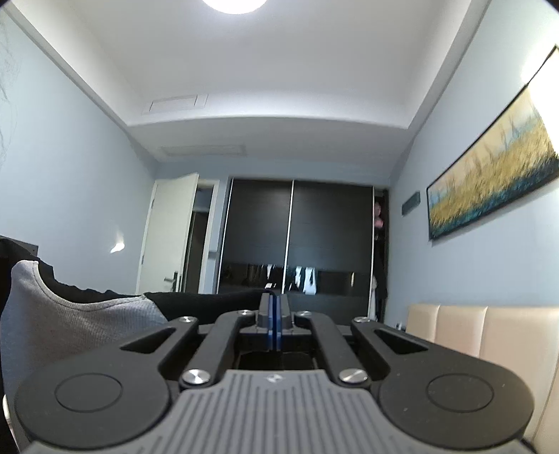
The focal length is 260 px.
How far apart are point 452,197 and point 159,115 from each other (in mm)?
2537

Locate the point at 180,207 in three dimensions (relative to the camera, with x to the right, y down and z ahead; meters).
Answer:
(-1.031, -0.205, 2.650)

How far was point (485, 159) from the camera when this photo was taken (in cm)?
99.8

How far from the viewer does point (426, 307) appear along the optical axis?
57.01 inches

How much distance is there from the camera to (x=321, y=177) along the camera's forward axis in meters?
2.866

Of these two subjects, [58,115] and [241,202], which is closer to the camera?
[58,115]

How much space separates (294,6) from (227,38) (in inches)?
22.57

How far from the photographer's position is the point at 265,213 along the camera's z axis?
286.8 cm

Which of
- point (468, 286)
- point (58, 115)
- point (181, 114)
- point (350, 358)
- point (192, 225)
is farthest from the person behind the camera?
point (192, 225)

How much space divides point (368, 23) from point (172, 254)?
264.9cm

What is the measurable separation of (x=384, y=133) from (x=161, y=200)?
2.421 meters

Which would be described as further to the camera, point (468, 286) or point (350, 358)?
point (468, 286)

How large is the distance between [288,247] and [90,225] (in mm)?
1980

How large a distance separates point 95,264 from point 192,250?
106.2cm

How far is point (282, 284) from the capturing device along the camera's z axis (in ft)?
8.810

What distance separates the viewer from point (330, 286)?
264.3 centimetres

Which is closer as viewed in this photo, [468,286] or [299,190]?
[468,286]

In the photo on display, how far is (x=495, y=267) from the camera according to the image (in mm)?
919

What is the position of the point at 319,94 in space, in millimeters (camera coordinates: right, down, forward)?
(357, -1163, 2125)

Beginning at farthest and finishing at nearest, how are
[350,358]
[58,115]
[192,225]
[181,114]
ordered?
[192,225]
[181,114]
[58,115]
[350,358]

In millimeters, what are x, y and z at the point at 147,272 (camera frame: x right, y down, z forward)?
(-1466, 500, 2678)

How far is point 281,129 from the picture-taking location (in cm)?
228.7

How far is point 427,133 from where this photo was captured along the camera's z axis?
5.833 feet
